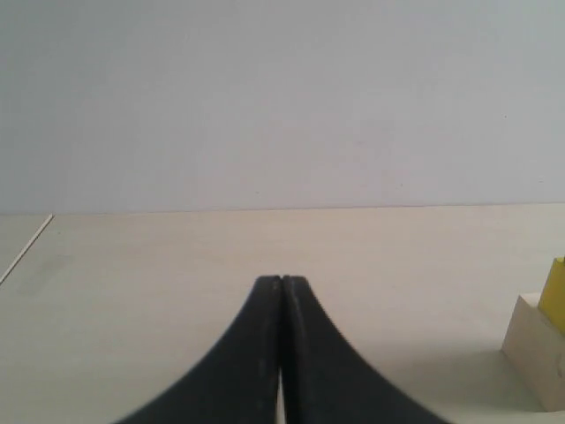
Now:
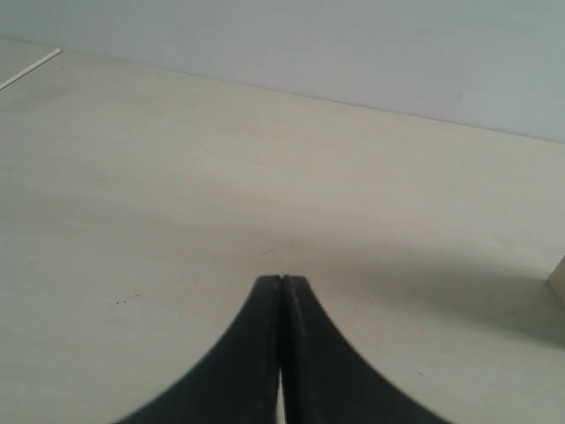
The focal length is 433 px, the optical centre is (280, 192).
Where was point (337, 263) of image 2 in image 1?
hidden
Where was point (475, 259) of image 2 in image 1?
[441, 343]
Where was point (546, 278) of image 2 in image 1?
[500, 348]
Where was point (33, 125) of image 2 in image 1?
[48, 302]
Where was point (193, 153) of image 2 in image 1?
[189, 294]
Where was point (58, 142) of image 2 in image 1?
[73, 314]
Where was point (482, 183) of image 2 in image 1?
[436, 263]
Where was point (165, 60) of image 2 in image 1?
[147, 205]
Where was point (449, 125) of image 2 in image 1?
[400, 210]
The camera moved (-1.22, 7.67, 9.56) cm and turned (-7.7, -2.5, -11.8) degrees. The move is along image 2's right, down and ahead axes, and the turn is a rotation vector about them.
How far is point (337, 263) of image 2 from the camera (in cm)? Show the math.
Same point in image 1: hidden, so can't triangulate
Depth ≈ 38.2 cm
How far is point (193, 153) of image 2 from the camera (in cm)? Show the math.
Same point in image 1: (189, 294)
Lens distortion: small
With the camera's turn undone = (189, 294) rotated by (7.7, 2.5, 11.8) degrees = (198, 216)
Disparity in y = 216 - 153 = 63 px
Pixels from centre = 216 - 192 = 24 px
Depth = (focal length * move down - pixels from centre * move ahead) / disparity = (433 * 7.67 - 24 * 9.56) / 63 = (3321.11 - 229.44) / 63 = 3091.67 / 63 = 49.1 cm
